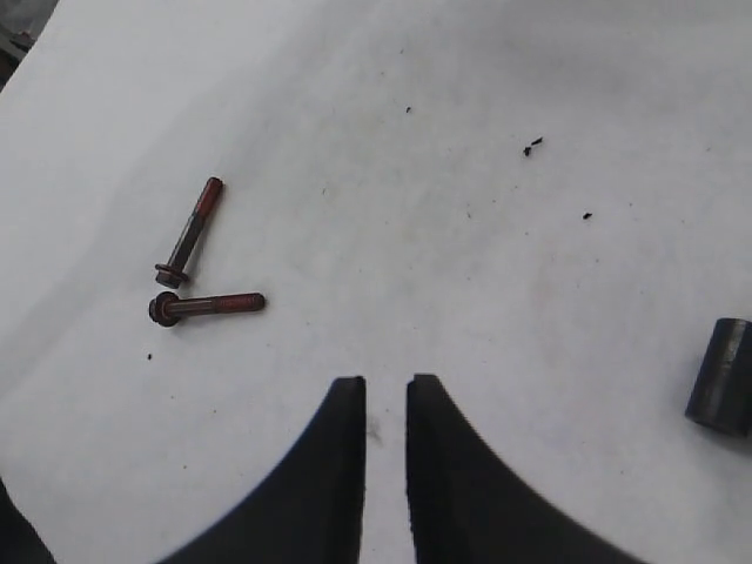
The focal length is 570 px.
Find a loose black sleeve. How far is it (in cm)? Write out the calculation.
Pixel: (719, 376)
Edges: (718, 320), (718, 432)
Size in the image = 432 - 320 = 112 px
Actual size ≈ 3.5 cm
Depth = focal length * actual size / size in the image = 570 * 3.5 / 112 = 17.8 cm
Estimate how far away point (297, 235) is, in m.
0.314
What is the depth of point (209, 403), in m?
0.300
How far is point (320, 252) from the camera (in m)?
0.301
